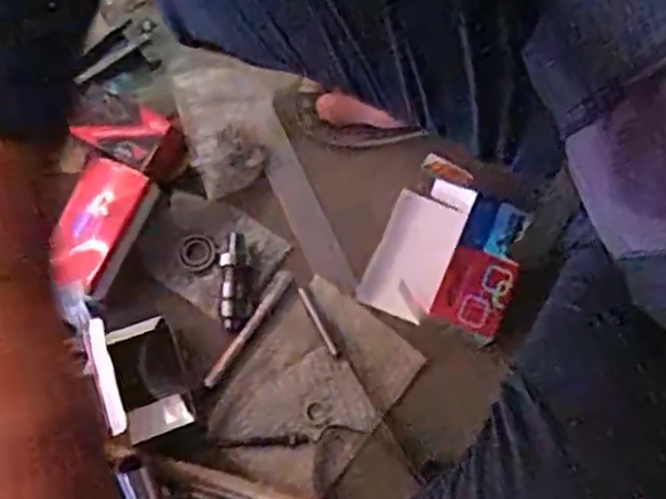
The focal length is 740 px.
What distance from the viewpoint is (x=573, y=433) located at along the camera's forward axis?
36.7cm

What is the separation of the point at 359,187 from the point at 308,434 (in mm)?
255

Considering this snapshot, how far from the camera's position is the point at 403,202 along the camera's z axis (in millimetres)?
733

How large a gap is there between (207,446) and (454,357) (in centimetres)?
24.8

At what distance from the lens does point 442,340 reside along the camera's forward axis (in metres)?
0.715

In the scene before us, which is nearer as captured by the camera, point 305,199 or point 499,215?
point 499,215

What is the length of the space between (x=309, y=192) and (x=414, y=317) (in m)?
0.169

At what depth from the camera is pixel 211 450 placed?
67.7cm

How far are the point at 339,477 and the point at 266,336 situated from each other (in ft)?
0.487

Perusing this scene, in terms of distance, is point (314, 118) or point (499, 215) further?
point (314, 118)

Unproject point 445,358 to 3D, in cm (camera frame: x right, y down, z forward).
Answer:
(10.9, 10.5, 71.1)

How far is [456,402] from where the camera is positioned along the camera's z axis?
0.697 metres

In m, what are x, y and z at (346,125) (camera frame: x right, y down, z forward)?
(0.014, -0.128, 0.762)

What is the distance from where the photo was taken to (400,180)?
76.9cm

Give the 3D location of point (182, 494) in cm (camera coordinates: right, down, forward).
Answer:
(-13.5, 22.0, 66.0)

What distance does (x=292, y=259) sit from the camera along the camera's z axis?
0.737 m

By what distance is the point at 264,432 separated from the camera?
689mm

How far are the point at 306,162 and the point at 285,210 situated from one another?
0.177ft

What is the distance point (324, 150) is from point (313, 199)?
5.2 centimetres

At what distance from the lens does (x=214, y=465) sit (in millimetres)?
670

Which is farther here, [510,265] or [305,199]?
[305,199]
